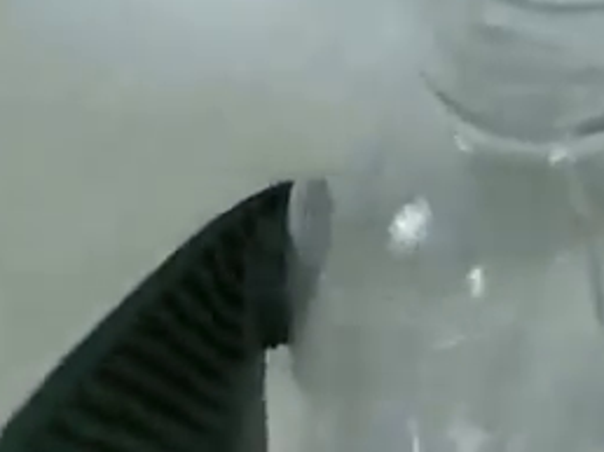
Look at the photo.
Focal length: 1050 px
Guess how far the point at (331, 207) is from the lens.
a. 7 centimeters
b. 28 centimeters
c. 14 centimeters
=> c
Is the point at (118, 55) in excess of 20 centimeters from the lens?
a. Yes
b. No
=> b
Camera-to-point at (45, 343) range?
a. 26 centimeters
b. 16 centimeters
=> b
